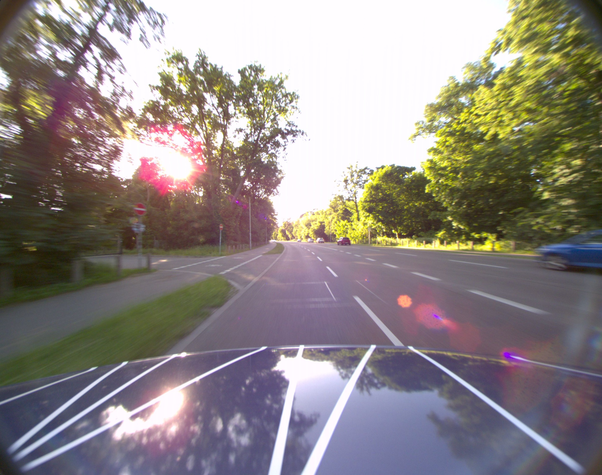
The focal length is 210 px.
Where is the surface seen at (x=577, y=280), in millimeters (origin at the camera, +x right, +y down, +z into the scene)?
(8510, 1240, 6522)

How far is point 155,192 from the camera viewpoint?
119ft

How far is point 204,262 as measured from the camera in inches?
586

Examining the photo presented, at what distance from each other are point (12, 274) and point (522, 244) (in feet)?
84.5

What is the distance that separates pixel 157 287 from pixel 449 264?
1294cm

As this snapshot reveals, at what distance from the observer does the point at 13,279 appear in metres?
5.65

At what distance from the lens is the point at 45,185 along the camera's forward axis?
6.43m

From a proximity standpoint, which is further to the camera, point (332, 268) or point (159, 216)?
point (159, 216)

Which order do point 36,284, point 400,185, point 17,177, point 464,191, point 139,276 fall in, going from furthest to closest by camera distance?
point 400,185, point 464,191, point 139,276, point 36,284, point 17,177

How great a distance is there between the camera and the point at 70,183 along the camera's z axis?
706 cm

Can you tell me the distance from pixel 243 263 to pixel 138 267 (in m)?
6.27

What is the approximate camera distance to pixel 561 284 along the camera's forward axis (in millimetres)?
6069

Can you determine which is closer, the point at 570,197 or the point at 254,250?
the point at 570,197

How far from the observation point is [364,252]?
1989 cm

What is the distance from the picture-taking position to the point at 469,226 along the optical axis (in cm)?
2125

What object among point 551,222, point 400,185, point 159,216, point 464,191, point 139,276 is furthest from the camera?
point 400,185

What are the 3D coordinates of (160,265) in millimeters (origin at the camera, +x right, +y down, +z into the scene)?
(-9213, 1695, 13750)

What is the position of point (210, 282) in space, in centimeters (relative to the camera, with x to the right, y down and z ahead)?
(-333, 155, 765)

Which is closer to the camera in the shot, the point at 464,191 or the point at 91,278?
the point at 91,278

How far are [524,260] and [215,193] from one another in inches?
1135

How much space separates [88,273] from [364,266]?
1259 cm

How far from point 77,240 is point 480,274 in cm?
1370

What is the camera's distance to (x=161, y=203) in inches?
1471
